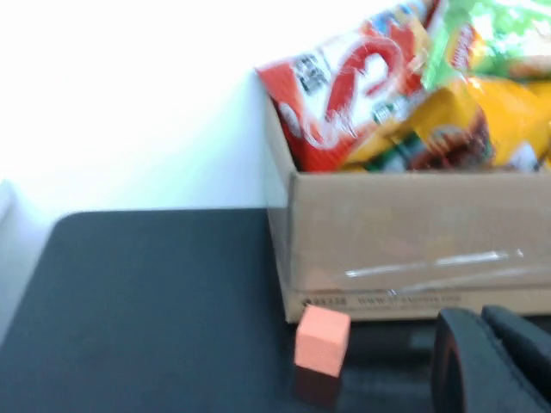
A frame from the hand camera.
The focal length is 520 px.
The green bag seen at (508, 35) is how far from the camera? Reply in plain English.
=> In camera coordinates, the green bag seen at (508, 35) has a depth of 0.475 m.
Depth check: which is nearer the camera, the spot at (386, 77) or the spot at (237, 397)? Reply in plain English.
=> Between the spot at (386, 77) and the spot at (237, 397), the one that comes first in depth is the spot at (237, 397).
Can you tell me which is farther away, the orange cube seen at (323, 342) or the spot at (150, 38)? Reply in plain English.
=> Of the pair the orange cube seen at (323, 342) and the spot at (150, 38), the one farther out is the spot at (150, 38).
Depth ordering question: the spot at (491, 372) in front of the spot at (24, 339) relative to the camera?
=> yes
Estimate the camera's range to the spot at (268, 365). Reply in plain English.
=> The spot at (268, 365) sits 0.456 m from the camera.
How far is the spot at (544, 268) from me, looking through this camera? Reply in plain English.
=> The depth of the spot at (544, 268) is 0.476 m.
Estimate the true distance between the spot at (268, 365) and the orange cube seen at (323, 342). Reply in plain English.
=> Taking depth into account, the spot at (268, 365) and the orange cube seen at (323, 342) are 0.055 m apart.
